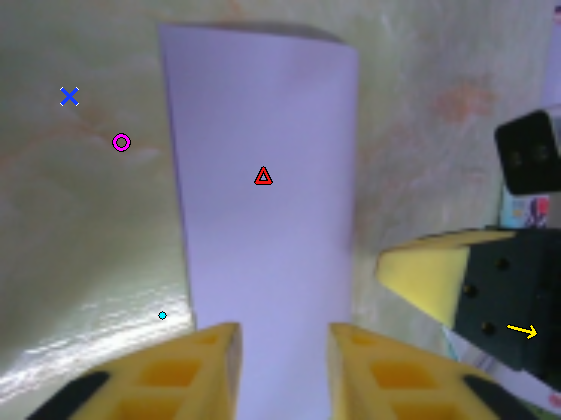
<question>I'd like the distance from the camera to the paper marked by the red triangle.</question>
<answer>It's about 145 mm away.</answer>
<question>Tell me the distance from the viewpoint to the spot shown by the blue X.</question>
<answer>Somewhere near 92 mm.</answer>
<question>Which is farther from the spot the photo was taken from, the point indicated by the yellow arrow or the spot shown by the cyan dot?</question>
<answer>That's the point indicated by the yellow arrow.</answer>
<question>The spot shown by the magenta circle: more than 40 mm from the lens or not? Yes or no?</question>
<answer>yes</answer>
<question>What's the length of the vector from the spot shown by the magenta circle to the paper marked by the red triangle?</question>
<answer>It's about 59 mm.</answer>
